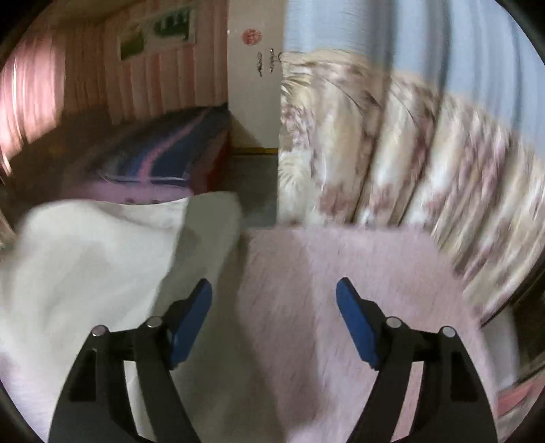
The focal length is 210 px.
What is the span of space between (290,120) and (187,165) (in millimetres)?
903

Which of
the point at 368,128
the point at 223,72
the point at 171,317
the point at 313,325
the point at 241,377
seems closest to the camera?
the point at 171,317

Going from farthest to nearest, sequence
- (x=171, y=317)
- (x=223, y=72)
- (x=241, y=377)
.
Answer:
(x=223, y=72)
(x=241, y=377)
(x=171, y=317)

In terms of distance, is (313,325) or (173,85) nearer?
(313,325)

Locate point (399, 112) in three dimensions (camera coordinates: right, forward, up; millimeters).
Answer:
(160, 204, 142)

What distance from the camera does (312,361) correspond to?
0.522ft

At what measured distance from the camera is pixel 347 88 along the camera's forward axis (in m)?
0.18

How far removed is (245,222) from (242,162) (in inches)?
40.77

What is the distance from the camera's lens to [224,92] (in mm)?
2364

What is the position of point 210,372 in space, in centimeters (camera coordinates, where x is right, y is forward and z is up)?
(-5.7, 14.7, -13.2)

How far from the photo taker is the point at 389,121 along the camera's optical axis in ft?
0.72

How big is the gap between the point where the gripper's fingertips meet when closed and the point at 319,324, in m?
0.10

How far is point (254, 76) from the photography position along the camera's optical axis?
1.81m

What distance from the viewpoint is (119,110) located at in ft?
7.51

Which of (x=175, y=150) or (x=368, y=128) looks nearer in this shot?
(x=368, y=128)

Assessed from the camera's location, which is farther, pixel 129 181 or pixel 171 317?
pixel 129 181

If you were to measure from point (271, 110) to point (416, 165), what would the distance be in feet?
7.07

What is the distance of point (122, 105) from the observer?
2244 mm

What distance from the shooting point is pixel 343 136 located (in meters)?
0.22

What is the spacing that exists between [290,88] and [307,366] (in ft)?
1.12

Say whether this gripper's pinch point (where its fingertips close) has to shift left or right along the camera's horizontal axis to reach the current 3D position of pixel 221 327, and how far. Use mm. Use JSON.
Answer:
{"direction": "left", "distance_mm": 52}

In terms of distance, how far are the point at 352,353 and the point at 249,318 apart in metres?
0.11

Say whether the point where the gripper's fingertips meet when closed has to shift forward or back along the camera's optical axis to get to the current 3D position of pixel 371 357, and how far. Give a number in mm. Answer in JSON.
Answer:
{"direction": "back", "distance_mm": 65}

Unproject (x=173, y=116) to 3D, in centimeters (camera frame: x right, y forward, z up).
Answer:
(-116.4, 200.4, 125.1)

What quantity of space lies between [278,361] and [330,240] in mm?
175

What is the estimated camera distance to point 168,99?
234.5 centimetres

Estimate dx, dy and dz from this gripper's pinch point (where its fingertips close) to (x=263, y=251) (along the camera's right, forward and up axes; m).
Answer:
(-0.014, 0.136, 0.002)
